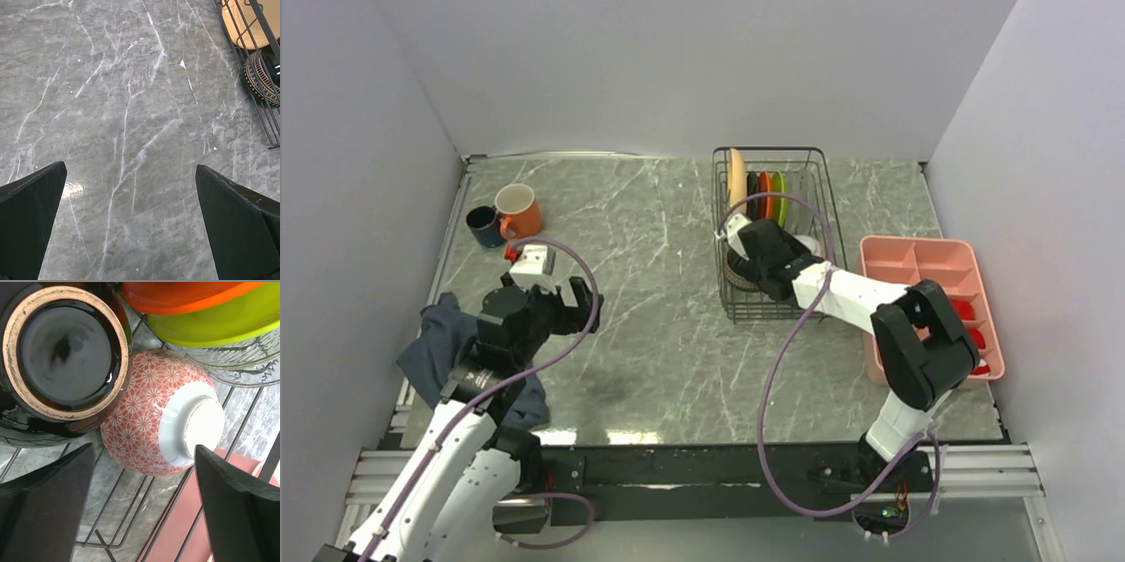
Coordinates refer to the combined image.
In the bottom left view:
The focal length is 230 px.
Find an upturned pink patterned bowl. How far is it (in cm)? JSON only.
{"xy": [135, 407], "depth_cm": 16.2}
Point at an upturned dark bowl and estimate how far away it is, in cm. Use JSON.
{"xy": [65, 352], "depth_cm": 9.2}
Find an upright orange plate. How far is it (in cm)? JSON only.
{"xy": [188, 294], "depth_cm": 10.9}
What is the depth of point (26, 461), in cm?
17.5
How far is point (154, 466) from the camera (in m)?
0.18
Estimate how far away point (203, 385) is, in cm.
17.2
